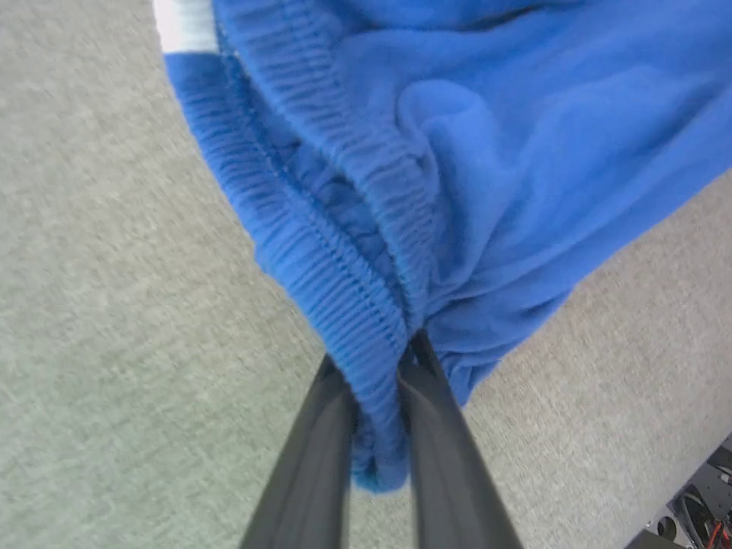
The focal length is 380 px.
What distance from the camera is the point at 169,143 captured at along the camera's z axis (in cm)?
14.3

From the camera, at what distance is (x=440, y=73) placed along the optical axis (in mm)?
134

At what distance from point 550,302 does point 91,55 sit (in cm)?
20.1

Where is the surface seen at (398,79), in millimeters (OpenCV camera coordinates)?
(11, -69, 130)

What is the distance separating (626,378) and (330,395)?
0.155 metres

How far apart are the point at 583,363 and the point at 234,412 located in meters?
0.143

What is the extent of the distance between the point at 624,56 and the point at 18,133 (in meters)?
0.236

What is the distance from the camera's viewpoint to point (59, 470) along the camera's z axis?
123mm

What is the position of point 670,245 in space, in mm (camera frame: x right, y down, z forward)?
(149, -14, 170)

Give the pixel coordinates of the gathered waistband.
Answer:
(319,252)

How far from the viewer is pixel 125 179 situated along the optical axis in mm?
139

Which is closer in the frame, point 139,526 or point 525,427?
point 139,526

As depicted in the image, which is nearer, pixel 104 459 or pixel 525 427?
pixel 104 459

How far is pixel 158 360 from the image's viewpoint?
0.131 metres

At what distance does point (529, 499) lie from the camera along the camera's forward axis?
15.0cm

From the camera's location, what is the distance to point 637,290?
16.5 centimetres

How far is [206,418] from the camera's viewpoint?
13.2cm

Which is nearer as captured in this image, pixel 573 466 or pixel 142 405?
pixel 142 405
